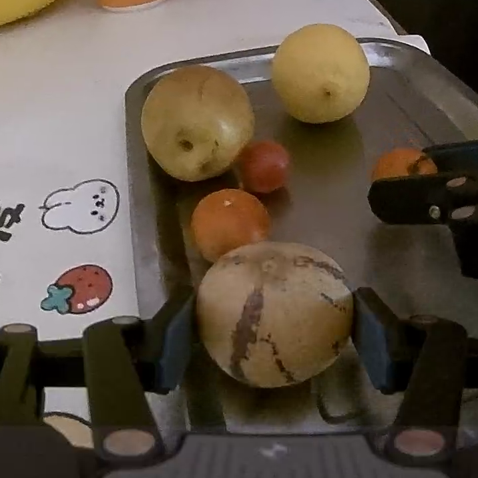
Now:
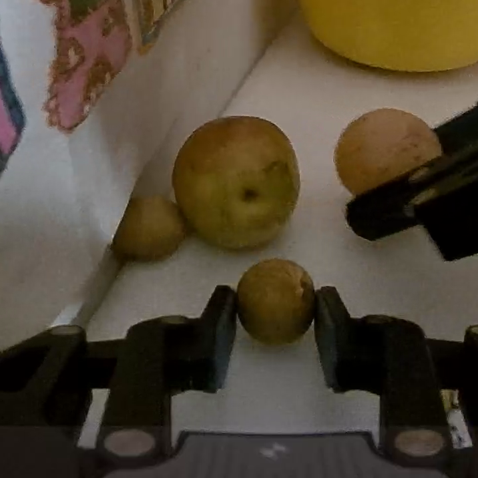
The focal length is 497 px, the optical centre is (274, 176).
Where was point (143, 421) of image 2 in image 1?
on the gripper
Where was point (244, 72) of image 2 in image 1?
out of view
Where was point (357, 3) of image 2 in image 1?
out of view
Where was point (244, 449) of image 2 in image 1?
on the gripper
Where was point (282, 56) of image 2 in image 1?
out of view
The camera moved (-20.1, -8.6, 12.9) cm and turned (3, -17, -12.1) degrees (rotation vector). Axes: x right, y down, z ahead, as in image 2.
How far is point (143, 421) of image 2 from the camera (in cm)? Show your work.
Same point in image 1: it moves with the camera, so can't triangulate
Depth by eye ~ 6.5 cm
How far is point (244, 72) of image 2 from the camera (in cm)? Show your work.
Same point in image 1: out of view, so can't triangulate
Depth by eye ~ 33.9 cm
